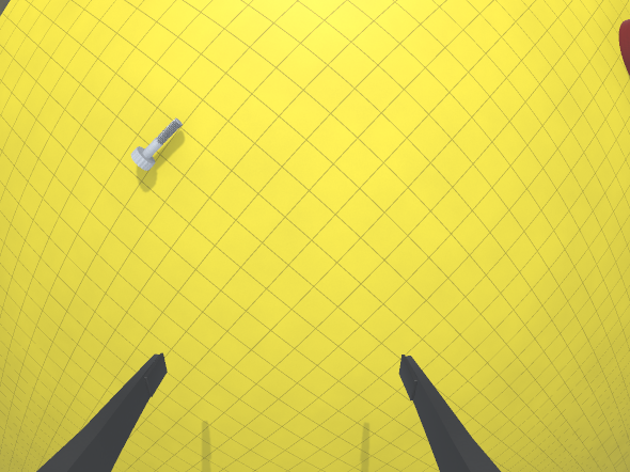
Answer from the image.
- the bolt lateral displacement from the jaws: left by 7.6 cm
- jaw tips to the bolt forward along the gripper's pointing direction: 5.8 cm
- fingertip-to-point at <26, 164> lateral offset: left by 18.5 cm
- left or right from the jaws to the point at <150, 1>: left
